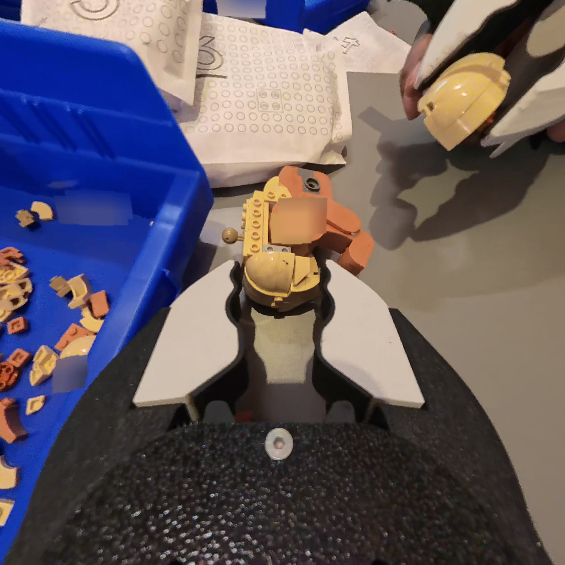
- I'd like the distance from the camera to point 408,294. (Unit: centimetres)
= 16.7
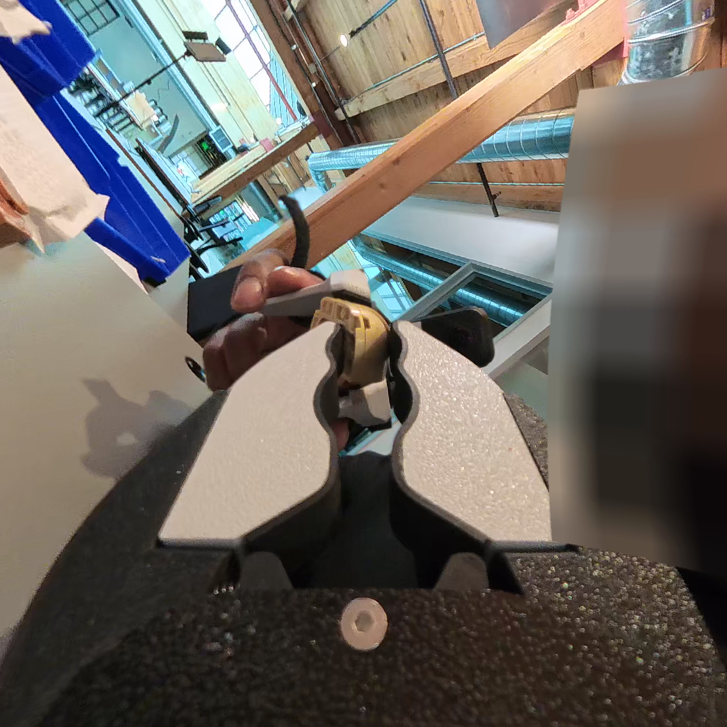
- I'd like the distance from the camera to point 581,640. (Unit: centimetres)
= 4.8
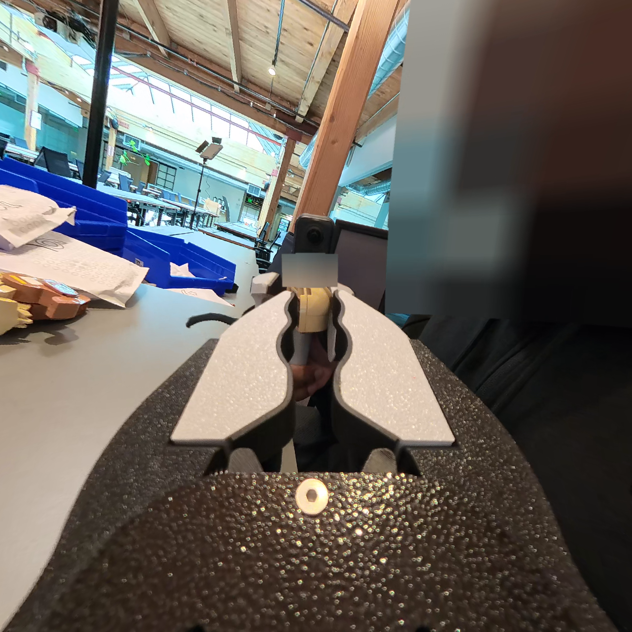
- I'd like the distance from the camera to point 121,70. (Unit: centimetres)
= 492.3
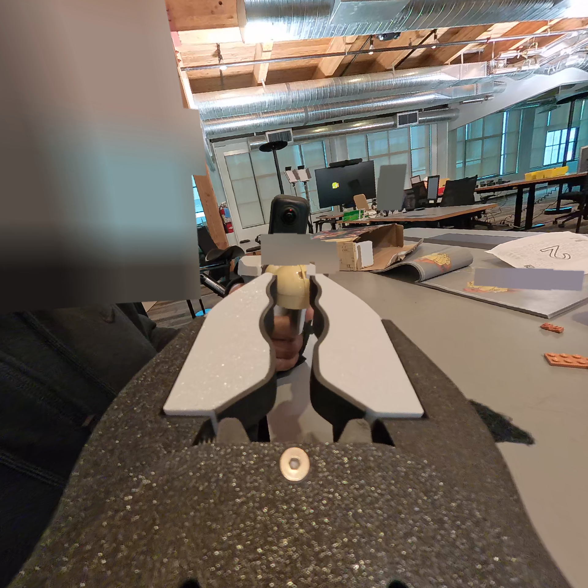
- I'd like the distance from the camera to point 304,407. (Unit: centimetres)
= 22.6
